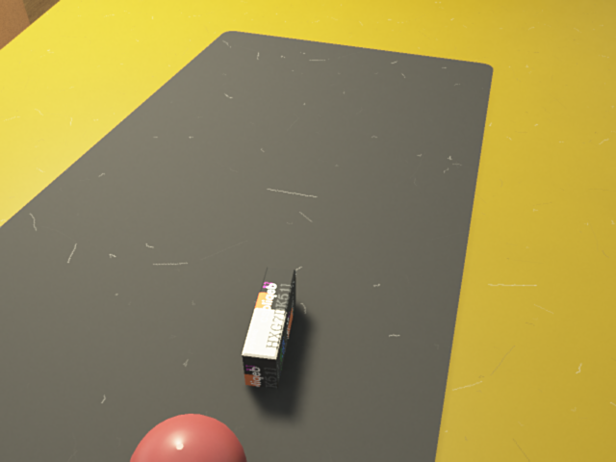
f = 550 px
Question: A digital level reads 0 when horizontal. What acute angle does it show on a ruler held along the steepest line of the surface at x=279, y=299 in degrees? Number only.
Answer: 0

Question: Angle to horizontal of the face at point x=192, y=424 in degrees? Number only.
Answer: 28

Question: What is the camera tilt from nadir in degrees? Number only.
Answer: 49

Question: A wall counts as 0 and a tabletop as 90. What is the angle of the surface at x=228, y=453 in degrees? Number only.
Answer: 42

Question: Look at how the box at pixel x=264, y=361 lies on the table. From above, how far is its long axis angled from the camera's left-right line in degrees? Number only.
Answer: 82

